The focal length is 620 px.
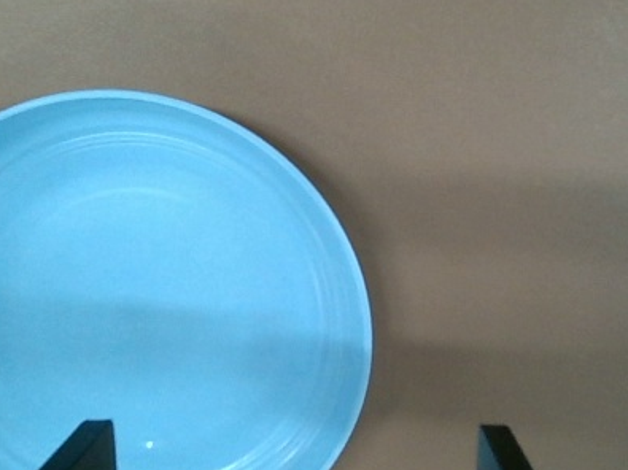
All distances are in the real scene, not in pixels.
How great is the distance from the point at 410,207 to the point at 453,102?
1.85 inches

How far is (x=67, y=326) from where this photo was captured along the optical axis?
0.269 m

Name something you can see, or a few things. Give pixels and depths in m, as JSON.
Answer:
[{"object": "blue plate", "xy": [120, 316], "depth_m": 0.267}]

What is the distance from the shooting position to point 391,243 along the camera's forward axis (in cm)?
26.2

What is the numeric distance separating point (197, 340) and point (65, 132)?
0.101m

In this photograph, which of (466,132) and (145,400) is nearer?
(466,132)

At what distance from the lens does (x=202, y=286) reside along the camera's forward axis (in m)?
0.263

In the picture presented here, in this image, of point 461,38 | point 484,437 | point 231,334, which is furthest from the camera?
point 231,334

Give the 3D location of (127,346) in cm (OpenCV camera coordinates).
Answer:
(-8.0, 4.8, 27.0)

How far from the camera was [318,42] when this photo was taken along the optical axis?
0.246 metres

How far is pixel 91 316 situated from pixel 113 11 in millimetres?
127

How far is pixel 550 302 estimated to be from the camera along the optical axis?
0.871 ft

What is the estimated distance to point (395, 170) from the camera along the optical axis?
0.256 meters

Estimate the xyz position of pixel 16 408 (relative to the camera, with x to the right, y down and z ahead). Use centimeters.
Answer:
(-13.0, 7.6, 27.7)

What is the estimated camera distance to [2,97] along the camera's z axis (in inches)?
10.05

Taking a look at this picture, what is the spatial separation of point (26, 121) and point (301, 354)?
0.143 m

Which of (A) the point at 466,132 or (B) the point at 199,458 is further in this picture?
(B) the point at 199,458

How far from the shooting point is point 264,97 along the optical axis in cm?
25.1
